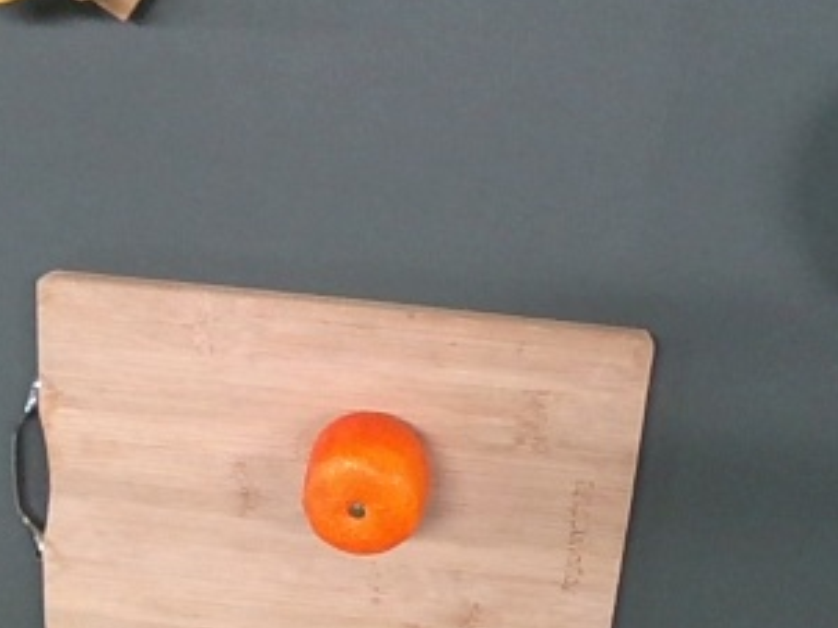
**Question:** Swinging the camera to the left, is the wooden cutting board at x=186, y=394 lost from view earlier or later than the middle of the current shot?
**Answer:** later

**Question:** Holding which one near the lens would still let the robot see more of the scene, the wooden cutting board at x=186, y=394 or the orange at x=363, y=491?
**Answer:** the orange

